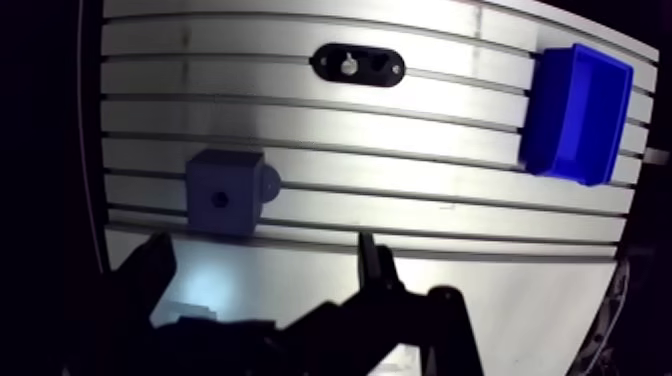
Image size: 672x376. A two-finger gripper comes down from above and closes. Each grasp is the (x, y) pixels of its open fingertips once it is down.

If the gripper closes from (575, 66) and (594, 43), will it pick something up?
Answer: No

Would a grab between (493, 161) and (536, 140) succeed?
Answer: No

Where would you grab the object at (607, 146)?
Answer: [[584, 73], [585, 36]]

